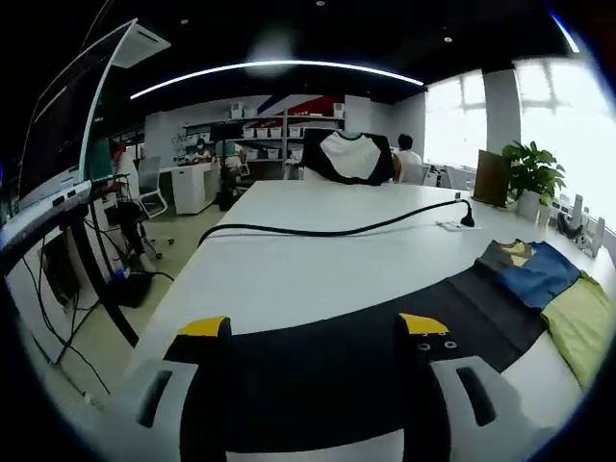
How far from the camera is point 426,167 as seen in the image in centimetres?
229.8

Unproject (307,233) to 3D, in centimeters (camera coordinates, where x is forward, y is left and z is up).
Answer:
(29.8, 1.1, -0.8)

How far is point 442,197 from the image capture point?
68.6 centimetres

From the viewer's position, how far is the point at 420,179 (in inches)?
94.80

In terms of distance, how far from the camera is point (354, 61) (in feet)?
9.139

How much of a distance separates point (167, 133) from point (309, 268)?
249.08 inches

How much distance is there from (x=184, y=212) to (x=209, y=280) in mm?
3151

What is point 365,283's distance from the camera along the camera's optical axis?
0.192 meters

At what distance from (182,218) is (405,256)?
3.182m

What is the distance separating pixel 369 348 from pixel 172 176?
3.299m

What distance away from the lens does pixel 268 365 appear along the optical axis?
0.337ft

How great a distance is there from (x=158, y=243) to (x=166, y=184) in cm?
152.5

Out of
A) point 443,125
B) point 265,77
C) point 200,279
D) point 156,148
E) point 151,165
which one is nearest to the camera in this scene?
point 200,279

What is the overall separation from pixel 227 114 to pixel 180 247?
4.156 m

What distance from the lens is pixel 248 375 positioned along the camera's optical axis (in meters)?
0.093

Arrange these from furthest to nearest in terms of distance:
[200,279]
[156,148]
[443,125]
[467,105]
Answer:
[156,148] > [443,125] > [467,105] > [200,279]

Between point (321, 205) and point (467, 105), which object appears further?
point (467, 105)

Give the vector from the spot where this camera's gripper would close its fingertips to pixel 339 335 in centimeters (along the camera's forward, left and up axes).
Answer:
(0.5, -2.0, -2.7)

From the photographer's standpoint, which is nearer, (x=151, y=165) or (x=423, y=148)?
(x=151, y=165)

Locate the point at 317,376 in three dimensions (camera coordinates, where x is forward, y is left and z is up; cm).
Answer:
(9.7, -0.1, -8.9)

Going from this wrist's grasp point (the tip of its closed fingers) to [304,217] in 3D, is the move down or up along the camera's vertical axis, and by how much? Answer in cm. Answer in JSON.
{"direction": "up", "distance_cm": 7.1}

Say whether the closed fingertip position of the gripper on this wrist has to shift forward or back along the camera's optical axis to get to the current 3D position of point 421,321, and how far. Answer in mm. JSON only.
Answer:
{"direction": "back", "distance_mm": 35}

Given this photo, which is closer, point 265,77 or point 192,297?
point 192,297

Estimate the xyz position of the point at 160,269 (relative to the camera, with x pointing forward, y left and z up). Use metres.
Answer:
(1.354, 1.351, -0.366)

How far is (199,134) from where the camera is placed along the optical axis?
14.179 ft

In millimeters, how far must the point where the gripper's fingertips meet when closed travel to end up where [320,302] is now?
44

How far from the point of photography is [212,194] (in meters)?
3.310
